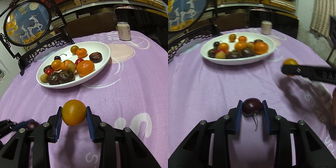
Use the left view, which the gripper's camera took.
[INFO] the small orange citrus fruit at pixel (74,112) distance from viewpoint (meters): 0.098
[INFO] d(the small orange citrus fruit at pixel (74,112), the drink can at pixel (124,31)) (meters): 0.389
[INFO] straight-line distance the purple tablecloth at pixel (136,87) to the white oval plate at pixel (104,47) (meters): 0.170
